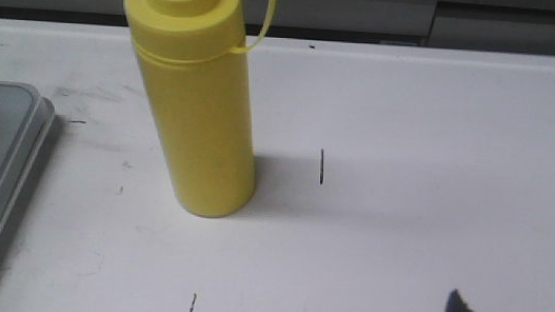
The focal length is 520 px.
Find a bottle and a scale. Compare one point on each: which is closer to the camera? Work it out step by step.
Bottle: at (183, 12), depth ~ 26.2 cm
Scale: at (20, 116), depth ~ 38.9 cm
Comparison: 26.2 < 38.9
Closer to the camera: bottle
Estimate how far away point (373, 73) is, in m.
0.503
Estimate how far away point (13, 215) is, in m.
0.379
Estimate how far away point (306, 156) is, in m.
0.435
